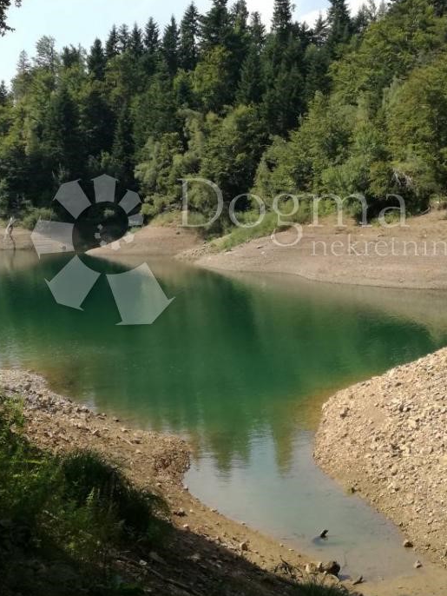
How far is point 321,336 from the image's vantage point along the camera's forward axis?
27590 millimetres

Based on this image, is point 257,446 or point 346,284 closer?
point 257,446

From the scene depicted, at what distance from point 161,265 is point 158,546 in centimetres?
4891

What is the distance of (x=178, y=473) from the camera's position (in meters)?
14.6

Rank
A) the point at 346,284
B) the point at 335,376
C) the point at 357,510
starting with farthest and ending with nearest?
the point at 346,284, the point at 335,376, the point at 357,510

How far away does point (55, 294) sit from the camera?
42761 mm

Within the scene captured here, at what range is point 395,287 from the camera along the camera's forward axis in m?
39.0

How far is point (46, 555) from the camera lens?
5.94m

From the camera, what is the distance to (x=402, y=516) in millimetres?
12179

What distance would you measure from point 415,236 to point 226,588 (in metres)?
36.7

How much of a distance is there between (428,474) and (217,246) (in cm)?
4343

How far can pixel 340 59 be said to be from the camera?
255 ft

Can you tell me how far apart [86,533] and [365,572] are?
5.61 m

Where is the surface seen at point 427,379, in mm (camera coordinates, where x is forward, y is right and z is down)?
(16269, 4852, 1910)

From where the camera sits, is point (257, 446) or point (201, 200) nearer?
point (257, 446)

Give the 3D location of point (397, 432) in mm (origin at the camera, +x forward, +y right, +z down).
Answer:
(14557, 3671, 2810)

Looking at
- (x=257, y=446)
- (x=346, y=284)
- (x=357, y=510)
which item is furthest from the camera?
(x=346, y=284)

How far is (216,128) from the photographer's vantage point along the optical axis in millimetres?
73553

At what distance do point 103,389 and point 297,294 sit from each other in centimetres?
2010

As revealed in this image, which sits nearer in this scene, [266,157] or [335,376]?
[335,376]

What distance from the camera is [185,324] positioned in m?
32.0

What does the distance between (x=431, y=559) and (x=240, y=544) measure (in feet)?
9.87

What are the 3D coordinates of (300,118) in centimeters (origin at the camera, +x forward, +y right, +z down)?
(6862, 791, -1836)
